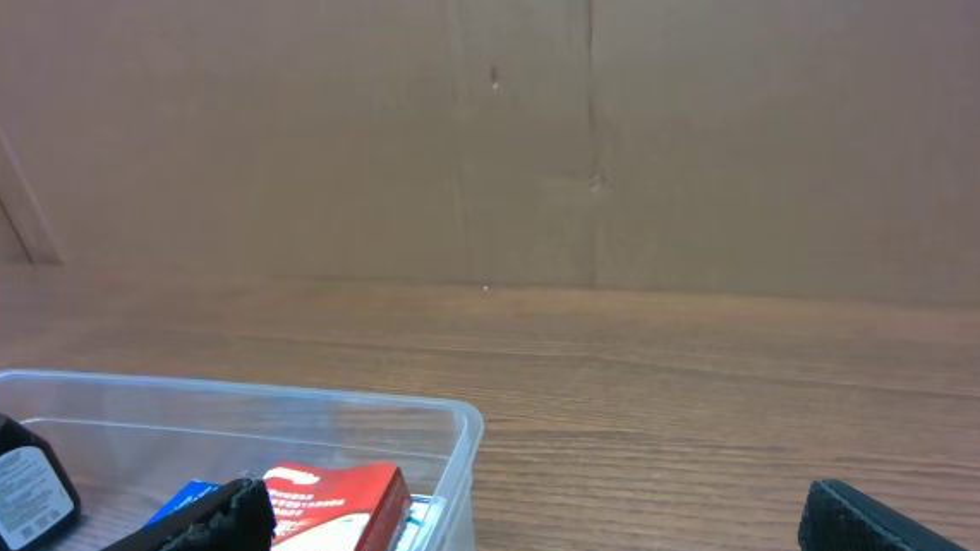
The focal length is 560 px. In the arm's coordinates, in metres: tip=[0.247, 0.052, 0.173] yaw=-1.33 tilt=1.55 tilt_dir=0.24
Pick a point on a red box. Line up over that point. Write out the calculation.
Red box: pixel (337, 514)
Going straight down, the gripper lands: below the image
Gap right in the image ≈ -0.094 m
Gap up in the image ≈ 0.113 m
Image right, in the arm's axes = (cos(yaw), sin(yaw)) = (cos(-1.33), sin(-1.33)) = (0.238, -0.971)
Image up, in the arm's axes = (-sin(yaw), cos(yaw)) = (0.971, 0.238)
Move = gap right × image right + gap up × image up = -0.094 × (0.238, -0.971) + 0.113 × (0.971, 0.238) = (0.087, 0.118) m
Goal = tip + move = (0.247, 0.052) + (0.087, 0.118) = (0.334, 0.170) m
Length of the move = √(0.087² + 0.118²) = 0.147 m
Lined up before moving (within 0.02 m)? 0.147 ≥ 0.02, so no
